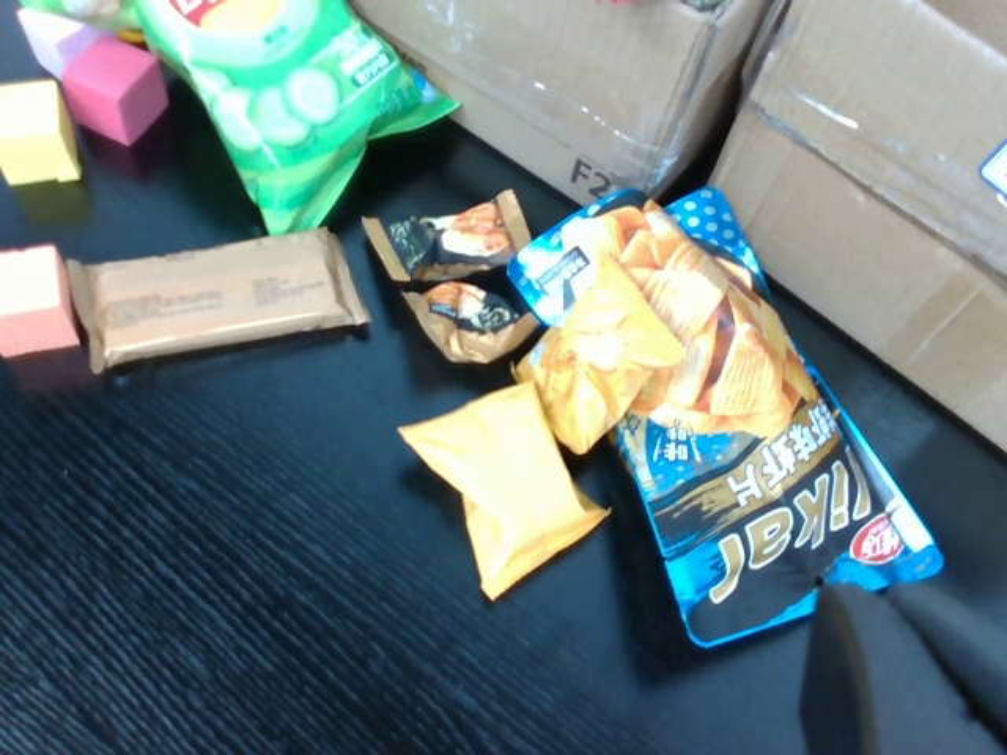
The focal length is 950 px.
What is the length of the brown packet at (243, 291) at its widest or tallest, whichever is longer? Answer in cm. Reply in plain English. I make the brown packet at (243, 291) about 13.3 cm.
Estimate the camera's range to the snack at (477, 239). Answer in cm. Reply in plain English. Roughly 51.2 cm.
